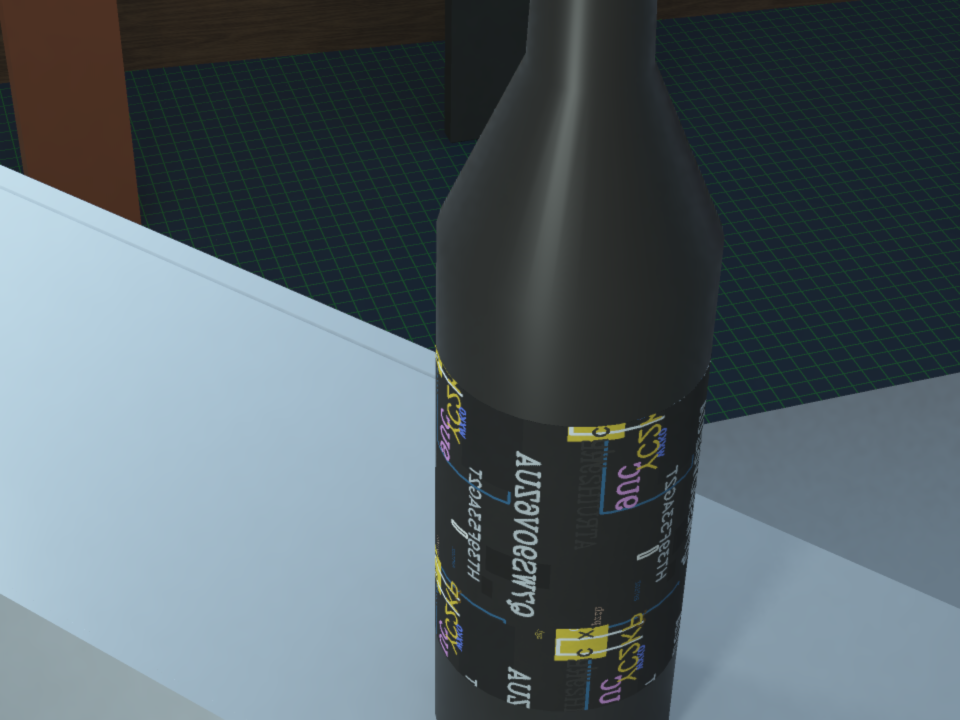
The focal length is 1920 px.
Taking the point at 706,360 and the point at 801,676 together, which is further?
the point at 801,676

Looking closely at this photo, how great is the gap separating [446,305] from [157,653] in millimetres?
199

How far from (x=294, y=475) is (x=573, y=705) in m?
0.181

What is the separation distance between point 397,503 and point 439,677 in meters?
0.110

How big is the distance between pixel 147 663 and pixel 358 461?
0.395 feet

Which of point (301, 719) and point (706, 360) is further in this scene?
point (301, 719)

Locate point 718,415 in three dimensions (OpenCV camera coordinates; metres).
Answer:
(0.363, 0.084, 2.927)

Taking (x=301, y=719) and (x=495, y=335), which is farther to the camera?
(x=301, y=719)

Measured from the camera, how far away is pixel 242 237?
327.7 centimetres

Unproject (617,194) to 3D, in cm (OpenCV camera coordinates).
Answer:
(3.4, -4.0, 47.0)

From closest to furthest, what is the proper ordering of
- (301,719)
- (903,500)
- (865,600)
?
(301,719) < (865,600) < (903,500)

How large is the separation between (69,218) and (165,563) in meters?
0.224

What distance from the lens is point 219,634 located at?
644 millimetres

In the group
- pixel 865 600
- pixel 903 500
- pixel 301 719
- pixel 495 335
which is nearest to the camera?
pixel 495 335

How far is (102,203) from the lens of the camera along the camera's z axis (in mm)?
3233

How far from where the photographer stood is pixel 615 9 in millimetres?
451

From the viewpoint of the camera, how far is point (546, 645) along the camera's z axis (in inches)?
21.70

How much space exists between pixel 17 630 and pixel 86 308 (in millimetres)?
166

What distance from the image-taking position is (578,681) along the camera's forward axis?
0.560m

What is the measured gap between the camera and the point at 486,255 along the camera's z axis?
0.483 meters

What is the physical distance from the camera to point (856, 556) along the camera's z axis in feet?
4.664

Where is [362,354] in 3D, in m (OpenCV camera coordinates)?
(-0.047, -0.002, 0.765)

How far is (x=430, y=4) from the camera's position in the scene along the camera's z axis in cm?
377.0
